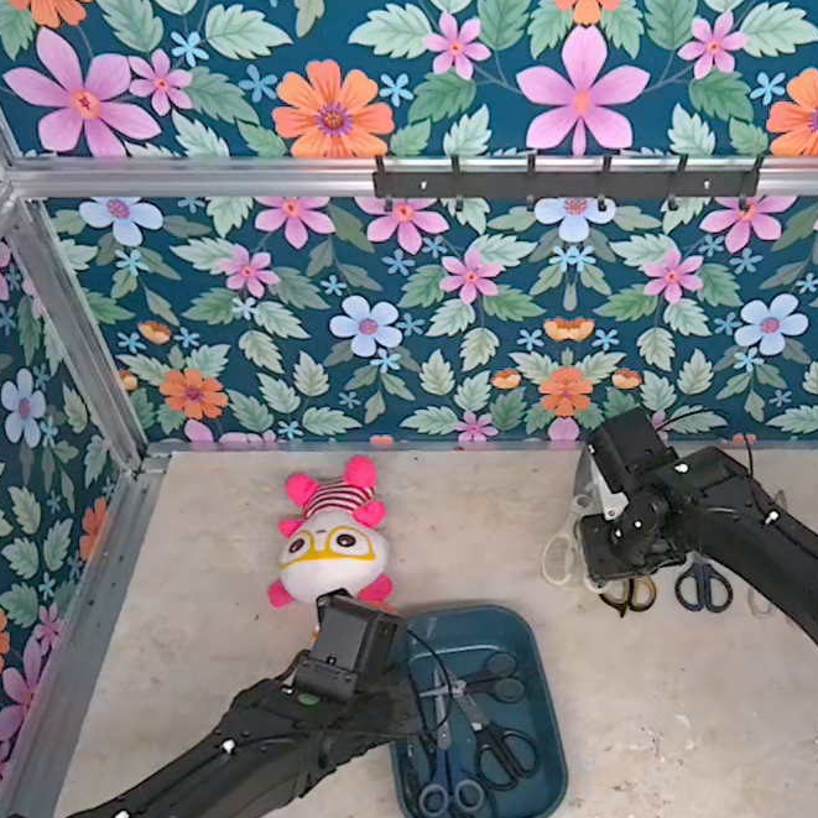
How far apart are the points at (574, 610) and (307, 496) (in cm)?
35.5
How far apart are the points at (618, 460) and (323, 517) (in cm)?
40.6
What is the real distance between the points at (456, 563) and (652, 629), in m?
0.250
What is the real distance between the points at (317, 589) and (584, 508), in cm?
31.7
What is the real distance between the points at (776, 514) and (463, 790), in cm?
42.8
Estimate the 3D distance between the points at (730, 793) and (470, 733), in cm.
27.3
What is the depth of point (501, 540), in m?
1.129
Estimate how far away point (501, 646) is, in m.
0.997
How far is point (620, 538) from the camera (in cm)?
87.8
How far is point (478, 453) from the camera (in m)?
1.241
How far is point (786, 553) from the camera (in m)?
0.667
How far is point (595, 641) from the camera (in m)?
1.032
